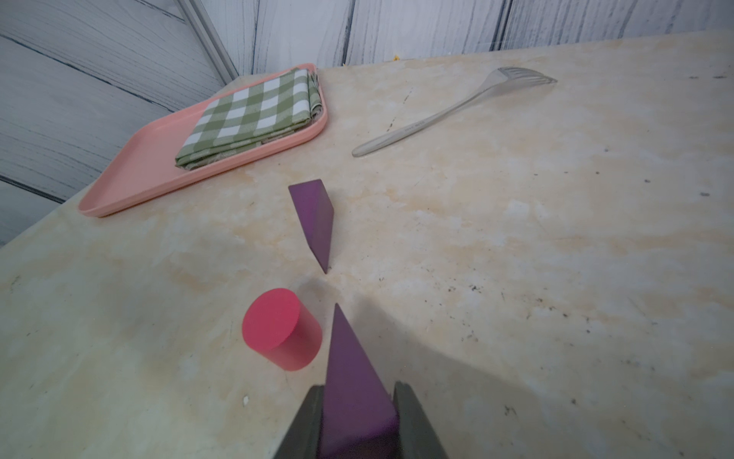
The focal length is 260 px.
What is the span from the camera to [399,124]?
0.251 m

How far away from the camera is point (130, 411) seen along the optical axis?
0.145 metres

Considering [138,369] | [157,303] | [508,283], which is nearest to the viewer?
[508,283]

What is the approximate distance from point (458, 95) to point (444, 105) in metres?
0.020

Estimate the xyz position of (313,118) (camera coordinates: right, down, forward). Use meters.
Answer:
(-0.055, -0.130, 0.287)

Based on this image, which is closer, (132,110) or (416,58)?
(416,58)

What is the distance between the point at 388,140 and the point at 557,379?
0.197m

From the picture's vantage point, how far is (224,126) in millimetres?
318

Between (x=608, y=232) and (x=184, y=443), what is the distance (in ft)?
0.788

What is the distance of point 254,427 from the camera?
12.3 cm

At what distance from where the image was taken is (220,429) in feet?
0.414

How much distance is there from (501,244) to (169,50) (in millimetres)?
630

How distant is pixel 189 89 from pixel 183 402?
56.8 cm

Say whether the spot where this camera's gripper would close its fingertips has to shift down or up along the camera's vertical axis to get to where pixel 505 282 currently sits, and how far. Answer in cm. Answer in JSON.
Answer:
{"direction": "up", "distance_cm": 3.2}

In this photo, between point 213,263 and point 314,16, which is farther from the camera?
point 314,16

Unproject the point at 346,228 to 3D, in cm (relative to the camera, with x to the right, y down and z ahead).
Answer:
(-1.1, -1.0, 18.5)

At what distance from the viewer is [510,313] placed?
125 millimetres

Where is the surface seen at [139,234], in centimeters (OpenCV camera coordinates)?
(-22.1, -0.9, 25.5)

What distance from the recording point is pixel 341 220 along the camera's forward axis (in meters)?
0.191

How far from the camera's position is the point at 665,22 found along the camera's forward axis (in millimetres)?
242

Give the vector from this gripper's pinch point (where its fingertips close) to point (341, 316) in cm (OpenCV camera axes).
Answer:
(-0.9, -2.3, 0.9)

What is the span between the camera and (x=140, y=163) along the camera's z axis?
0.357 meters

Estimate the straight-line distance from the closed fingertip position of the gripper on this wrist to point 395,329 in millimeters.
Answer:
43

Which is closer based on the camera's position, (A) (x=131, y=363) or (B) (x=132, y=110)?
(A) (x=131, y=363)

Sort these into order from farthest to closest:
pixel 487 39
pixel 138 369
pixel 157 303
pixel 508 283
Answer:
pixel 487 39
pixel 157 303
pixel 138 369
pixel 508 283

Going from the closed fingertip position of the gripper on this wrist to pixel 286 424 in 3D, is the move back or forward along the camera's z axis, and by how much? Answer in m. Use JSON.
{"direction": "forward", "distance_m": 0.024}

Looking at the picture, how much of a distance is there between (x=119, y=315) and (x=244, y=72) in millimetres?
523
